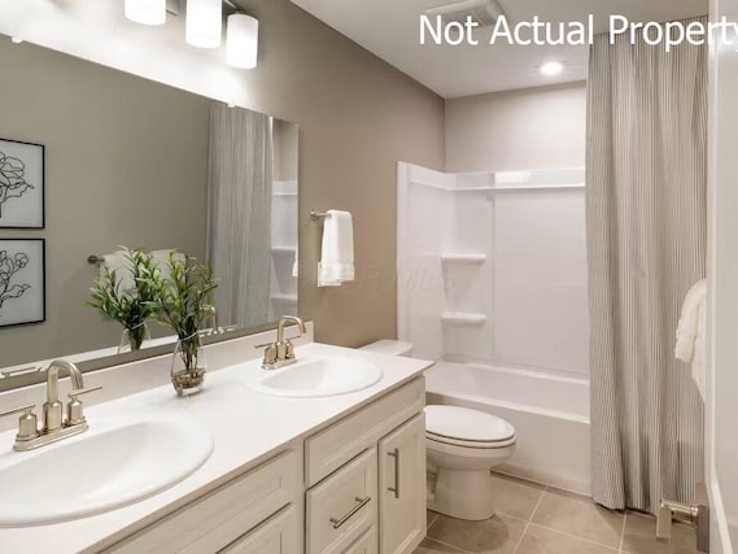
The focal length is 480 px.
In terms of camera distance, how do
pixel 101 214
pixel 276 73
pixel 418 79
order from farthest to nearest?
1. pixel 418 79
2. pixel 276 73
3. pixel 101 214

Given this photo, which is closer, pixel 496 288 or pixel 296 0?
pixel 296 0

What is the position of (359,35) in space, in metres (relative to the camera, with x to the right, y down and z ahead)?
(-0.05, -1.23, 2.42)

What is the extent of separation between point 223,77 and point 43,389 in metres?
1.23

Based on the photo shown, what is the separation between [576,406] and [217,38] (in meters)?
2.86

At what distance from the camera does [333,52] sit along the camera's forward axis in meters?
2.36

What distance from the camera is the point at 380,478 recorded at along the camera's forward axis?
1.61m

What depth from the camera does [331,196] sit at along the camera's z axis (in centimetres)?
238

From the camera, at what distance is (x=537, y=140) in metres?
3.25

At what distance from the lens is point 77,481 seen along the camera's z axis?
1.10 meters

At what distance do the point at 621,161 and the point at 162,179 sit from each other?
210cm

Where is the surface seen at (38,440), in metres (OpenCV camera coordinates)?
(-0.75, 0.37, 1.09)

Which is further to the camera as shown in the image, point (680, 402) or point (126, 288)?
point (680, 402)

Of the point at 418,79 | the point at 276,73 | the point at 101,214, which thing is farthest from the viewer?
the point at 418,79

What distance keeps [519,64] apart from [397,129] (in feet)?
2.64

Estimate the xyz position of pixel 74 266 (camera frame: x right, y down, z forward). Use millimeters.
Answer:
(-841, -30, 1363)

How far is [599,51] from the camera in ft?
7.80

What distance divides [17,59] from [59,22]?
0.57 ft

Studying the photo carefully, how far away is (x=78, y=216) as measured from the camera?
137 cm

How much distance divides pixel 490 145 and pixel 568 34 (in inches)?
41.6

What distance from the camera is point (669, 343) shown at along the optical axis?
232 cm

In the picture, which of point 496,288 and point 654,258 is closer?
point 654,258

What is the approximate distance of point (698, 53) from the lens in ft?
7.14
